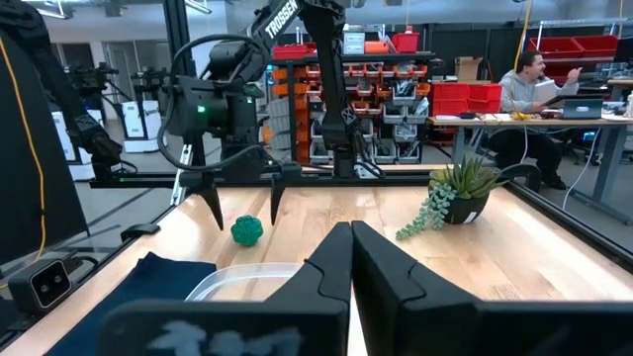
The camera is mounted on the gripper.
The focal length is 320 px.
1. Distance from the end of the fingers to the dark green rounded toy pepper near (x=247, y=230), please.
38.6 cm
2. Q: lateral offset of the navy cloth near (x=163, y=278) from the end effector's fingertips.
left by 19.8 cm
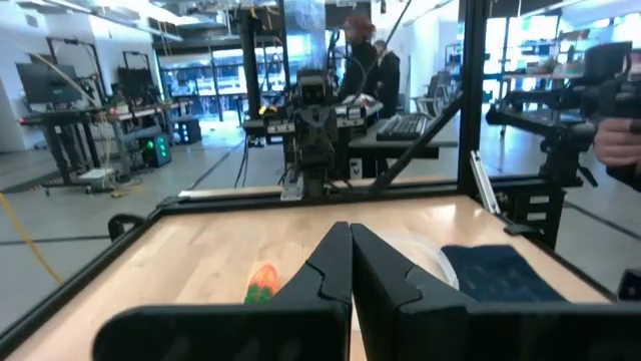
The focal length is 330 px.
3. Distance from the end of the fingers to the navy cloth near (x=497, y=276), please.
41.6 cm
